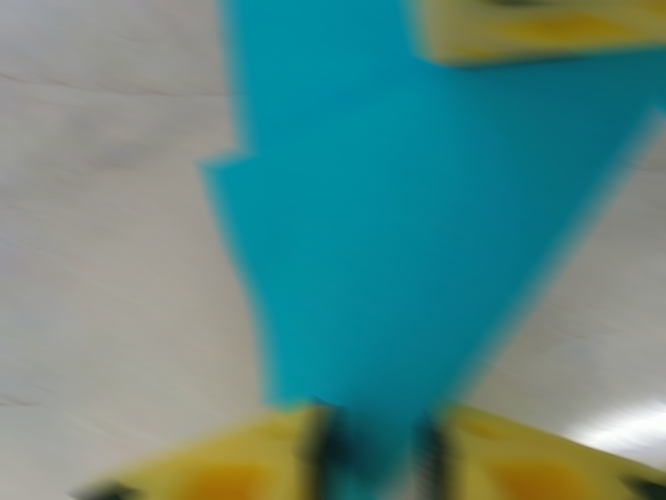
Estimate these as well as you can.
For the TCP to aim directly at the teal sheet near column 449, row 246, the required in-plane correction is 0.5 inches right and 1.0 inches up.
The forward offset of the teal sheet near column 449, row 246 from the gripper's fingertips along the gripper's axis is 0.9 inches.
